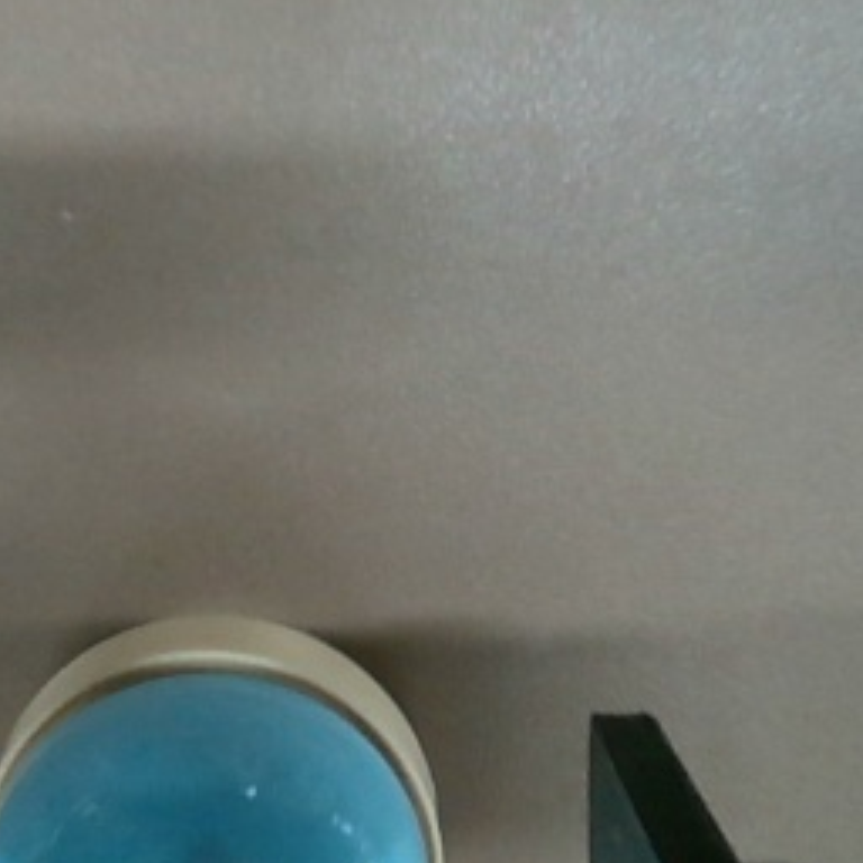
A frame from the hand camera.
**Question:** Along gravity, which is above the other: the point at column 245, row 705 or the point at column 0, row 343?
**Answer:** point at column 245, row 705

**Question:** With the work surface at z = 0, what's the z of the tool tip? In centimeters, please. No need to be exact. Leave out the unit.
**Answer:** 2

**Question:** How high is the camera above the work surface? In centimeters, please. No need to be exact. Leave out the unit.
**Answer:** 18

